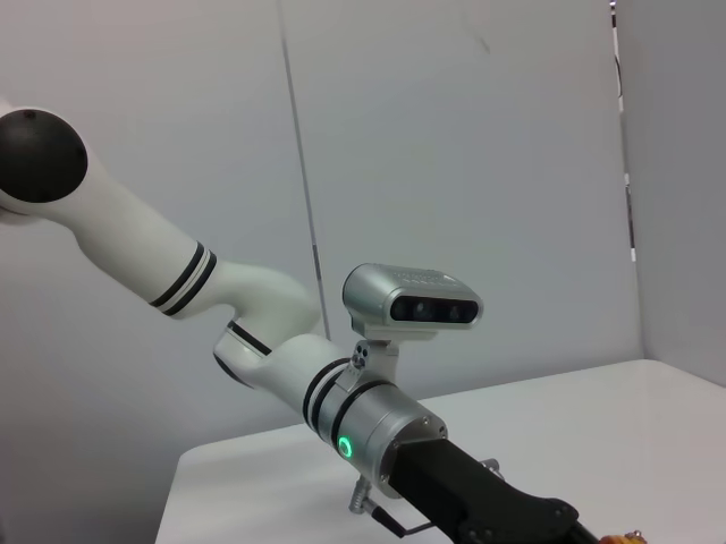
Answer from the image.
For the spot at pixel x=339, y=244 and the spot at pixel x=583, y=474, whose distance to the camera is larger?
The spot at pixel x=339, y=244, I'd say.
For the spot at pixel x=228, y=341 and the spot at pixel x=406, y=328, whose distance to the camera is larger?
The spot at pixel x=228, y=341, I'd say.
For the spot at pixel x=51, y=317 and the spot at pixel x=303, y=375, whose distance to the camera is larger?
The spot at pixel x=51, y=317, I'd say.
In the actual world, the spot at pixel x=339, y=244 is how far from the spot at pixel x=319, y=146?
It's about 0.131 meters.
